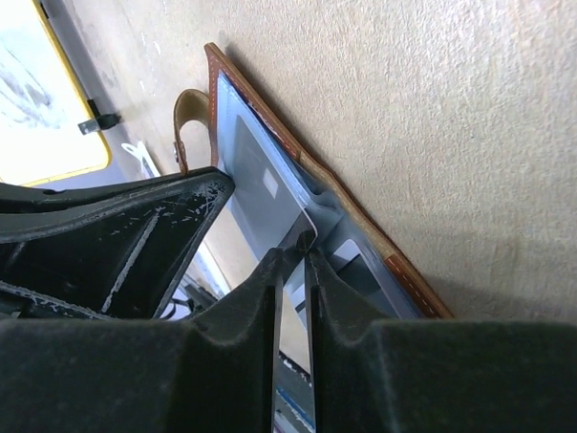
How far into the scene is the grey card at 262,197, counting from the camera? Report lengths in centimetres. Tell me briefly. -> 15.9 cm.
Please report the distance between the lens and point 181,98. Report lengths in centimetres. Tell me briefly. -> Approximately 17.6 cm.
How far away does point 23,33 sit from the point where this was shot? Report lengths in centimetres. Tell me briefly. -> It's about 38.1 cm away.
which is deeper point 26,153 or point 89,27
Tell me briefly. -> Point 26,153 is farther.
Tell me the distance from the camera to point 437,47. Report lengths in centimetres. Tell me briefly. -> It's about 7.3 cm away.
I'd like the distance from the camera to point 263,291. Report lengths in centimetres. Tell me briefly. -> Close to 9.8 cm.
Point 26,153 and the grey card at 262,197: distance? Report lengths in centimetres. Tell me briefly. -> Roughly 44.0 cm in a straight line.
